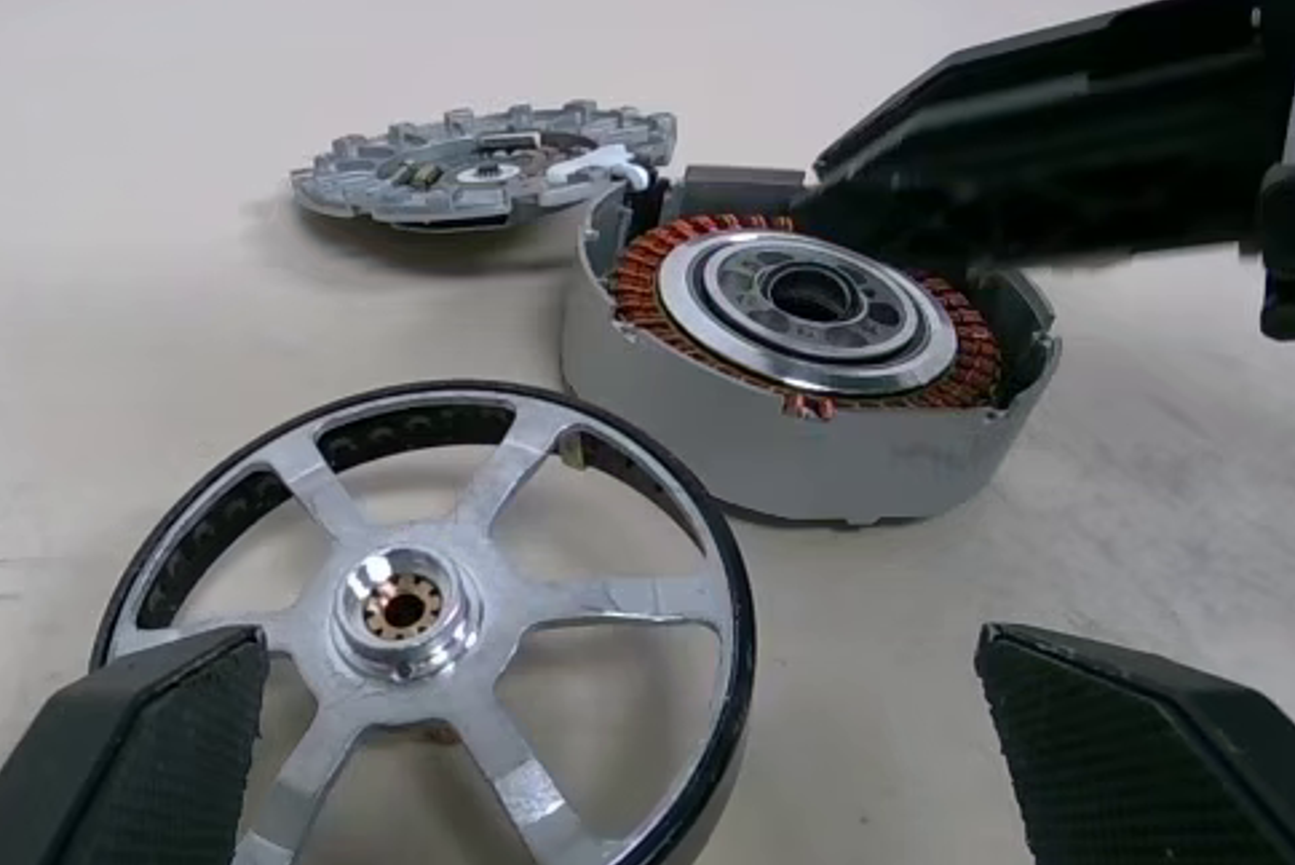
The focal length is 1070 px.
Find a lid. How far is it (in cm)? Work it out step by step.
Pixel: (493, 191)
Edge pixels: (292, 184), (671, 152)
Apparent size = √((671 - 292)² + (184 - 152)²) = 380 px
Real size ≈ 8.2 cm
Depth = focal length × real size / apparent size = 1070 × 8.2 / 380 = 23.1 cm
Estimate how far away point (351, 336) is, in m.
0.208
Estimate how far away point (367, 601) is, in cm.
12.8
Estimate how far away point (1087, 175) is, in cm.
15.7
